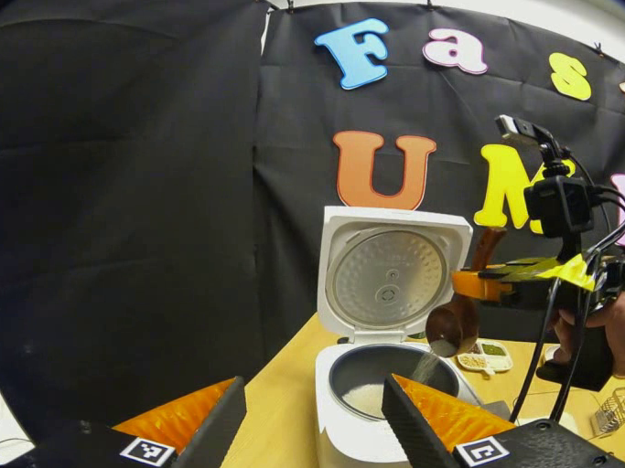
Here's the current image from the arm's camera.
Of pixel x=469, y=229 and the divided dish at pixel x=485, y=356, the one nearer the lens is pixel x=469, y=229.
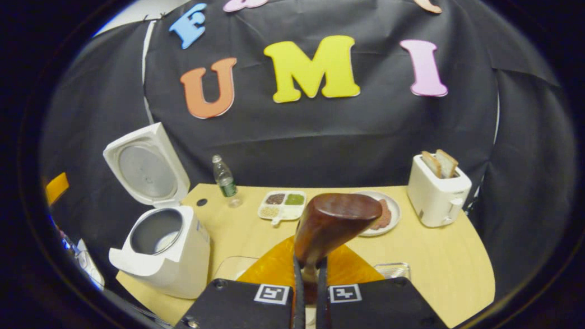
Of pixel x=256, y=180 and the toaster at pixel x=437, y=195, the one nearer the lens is the toaster at pixel x=437, y=195.
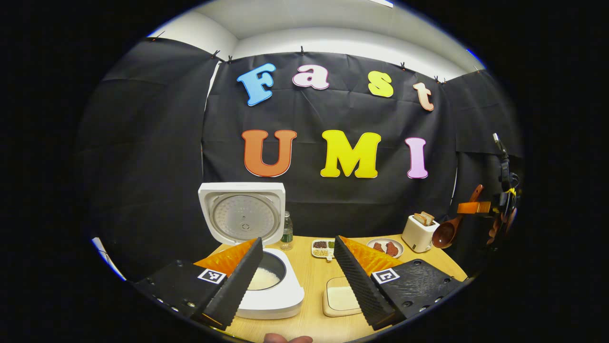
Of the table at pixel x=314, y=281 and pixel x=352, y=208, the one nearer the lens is the table at pixel x=314, y=281.
